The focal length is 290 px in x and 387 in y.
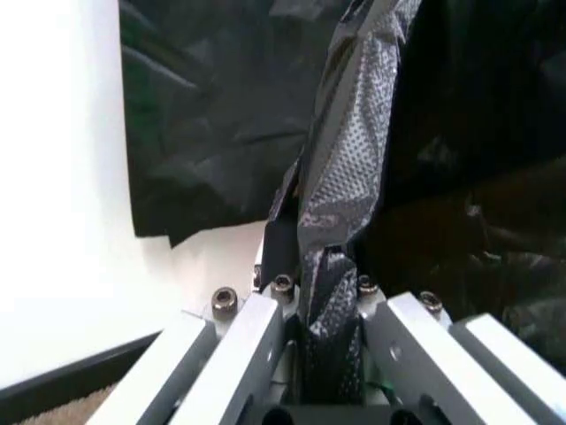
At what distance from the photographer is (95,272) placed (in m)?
0.368

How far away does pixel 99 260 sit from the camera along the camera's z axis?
36.4 centimetres

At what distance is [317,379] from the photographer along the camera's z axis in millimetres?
87

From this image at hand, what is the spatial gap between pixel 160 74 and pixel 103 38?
0.072 meters

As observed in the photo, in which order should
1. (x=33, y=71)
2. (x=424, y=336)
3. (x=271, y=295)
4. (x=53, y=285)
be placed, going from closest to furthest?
(x=424, y=336)
(x=271, y=295)
(x=33, y=71)
(x=53, y=285)

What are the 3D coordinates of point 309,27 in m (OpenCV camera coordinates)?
(0.029, -0.152, 0.312)

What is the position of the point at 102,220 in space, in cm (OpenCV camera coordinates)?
(-22.2, 0.6, 34.8)

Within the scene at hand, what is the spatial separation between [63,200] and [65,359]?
18.8cm

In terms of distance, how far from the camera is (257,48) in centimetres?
29.9

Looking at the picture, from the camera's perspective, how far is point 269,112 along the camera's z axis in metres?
0.329

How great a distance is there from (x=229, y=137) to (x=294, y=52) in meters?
0.100

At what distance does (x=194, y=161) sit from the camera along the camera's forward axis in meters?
0.315

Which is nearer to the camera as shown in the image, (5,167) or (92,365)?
(5,167)

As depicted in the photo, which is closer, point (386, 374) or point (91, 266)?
point (386, 374)

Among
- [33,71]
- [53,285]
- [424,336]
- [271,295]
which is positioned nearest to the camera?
[424,336]

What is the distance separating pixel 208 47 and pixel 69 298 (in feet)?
0.982

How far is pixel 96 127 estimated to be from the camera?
30.8 centimetres

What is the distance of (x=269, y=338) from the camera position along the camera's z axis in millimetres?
80

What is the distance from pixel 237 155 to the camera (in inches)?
13.12

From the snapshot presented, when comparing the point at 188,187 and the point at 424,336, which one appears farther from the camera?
the point at 188,187

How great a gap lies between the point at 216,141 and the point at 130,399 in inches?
10.81

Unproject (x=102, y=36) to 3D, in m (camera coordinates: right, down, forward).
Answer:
(-0.180, -0.132, 0.281)

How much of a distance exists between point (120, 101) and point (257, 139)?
15.3cm
